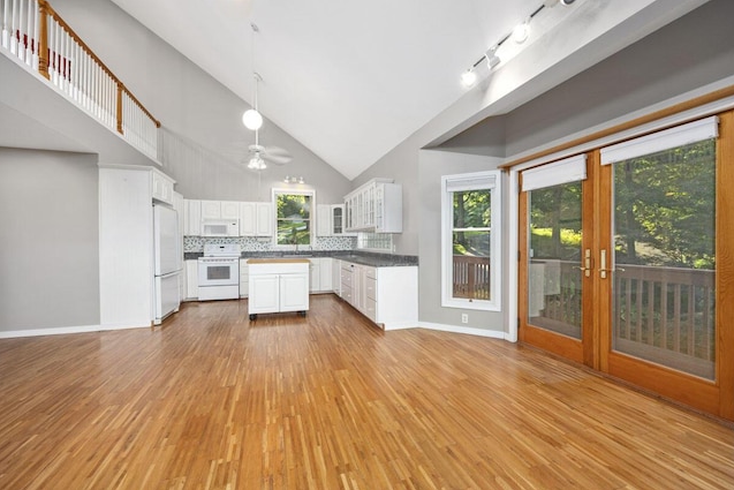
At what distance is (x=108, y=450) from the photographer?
1.77m

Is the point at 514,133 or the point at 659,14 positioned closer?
the point at 659,14

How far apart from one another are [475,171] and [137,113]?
6.09 meters

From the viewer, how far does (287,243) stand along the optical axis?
7.61 metres

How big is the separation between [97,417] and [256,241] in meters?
5.49

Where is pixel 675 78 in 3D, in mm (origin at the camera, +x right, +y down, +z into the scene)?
(2263, -1217, 2206)

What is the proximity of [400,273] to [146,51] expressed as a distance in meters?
7.50

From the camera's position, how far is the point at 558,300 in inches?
130

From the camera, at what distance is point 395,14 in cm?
285

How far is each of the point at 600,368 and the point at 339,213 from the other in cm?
597

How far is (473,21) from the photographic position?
8.15ft

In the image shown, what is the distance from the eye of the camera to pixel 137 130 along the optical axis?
554 cm

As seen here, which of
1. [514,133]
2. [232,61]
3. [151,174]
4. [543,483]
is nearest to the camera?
[543,483]

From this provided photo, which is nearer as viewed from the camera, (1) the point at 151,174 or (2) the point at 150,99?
(1) the point at 151,174

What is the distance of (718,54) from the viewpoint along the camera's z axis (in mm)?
1987

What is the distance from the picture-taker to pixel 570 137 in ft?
9.74

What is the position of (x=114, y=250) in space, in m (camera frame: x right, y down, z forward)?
(-3.64, 0.08, 4.34)

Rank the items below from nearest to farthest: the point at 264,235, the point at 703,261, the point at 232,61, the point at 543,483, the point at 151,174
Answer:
the point at 543,483, the point at 703,261, the point at 151,174, the point at 232,61, the point at 264,235

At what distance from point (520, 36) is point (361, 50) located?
196 centimetres

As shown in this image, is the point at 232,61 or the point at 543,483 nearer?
the point at 543,483

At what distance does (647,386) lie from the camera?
2.47 meters

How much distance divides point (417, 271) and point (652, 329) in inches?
98.7

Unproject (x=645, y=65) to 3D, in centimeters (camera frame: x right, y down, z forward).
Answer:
(222, -143, 240)
